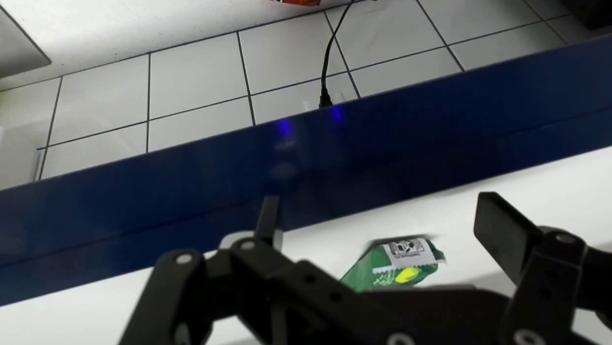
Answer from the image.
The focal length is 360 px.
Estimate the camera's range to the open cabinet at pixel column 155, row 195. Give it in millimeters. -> I'd estimate 200 mm.
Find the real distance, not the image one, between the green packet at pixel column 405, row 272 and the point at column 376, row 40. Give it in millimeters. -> Somewhere around 628 mm.
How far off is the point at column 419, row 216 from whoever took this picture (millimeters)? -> Estimated at 207 mm.
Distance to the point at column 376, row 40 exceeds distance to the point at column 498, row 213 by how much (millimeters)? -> About 605 mm.
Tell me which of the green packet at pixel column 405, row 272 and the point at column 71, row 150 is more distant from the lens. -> Farther: the point at column 71, row 150
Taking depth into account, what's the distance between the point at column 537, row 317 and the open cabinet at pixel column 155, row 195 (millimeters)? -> I get 183 mm.
